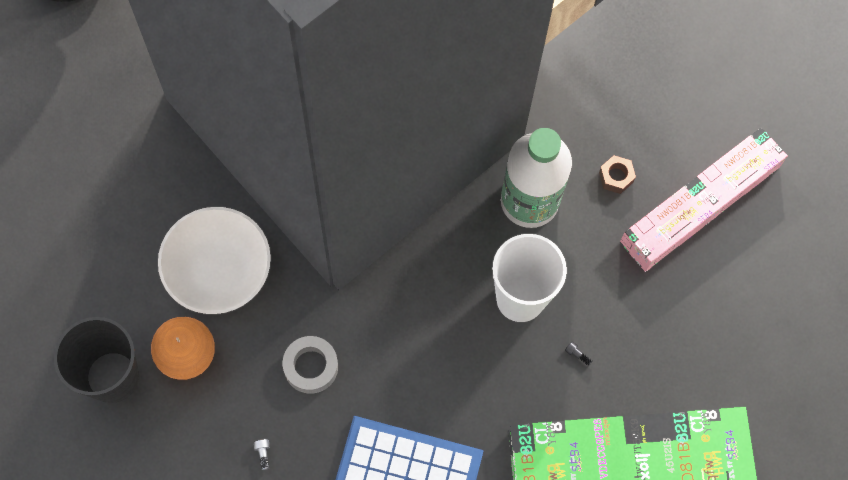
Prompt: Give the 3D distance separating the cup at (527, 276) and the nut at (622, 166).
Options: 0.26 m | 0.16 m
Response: 0.16 m

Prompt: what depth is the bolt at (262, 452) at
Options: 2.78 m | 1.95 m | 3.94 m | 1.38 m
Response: 1.38 m

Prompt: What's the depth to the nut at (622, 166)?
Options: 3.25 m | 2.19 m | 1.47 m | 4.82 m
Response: 1.47 m

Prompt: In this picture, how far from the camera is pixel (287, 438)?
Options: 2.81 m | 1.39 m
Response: 1.39 m

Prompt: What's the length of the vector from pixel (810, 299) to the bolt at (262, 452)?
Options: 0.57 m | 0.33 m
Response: 0.57 m

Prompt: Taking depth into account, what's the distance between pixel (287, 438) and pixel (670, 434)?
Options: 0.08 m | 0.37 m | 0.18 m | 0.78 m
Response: 0.37 m

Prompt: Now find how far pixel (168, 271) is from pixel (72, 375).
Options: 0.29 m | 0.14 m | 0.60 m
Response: 0.14 m

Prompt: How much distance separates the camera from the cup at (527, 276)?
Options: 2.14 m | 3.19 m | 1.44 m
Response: 1.44 m

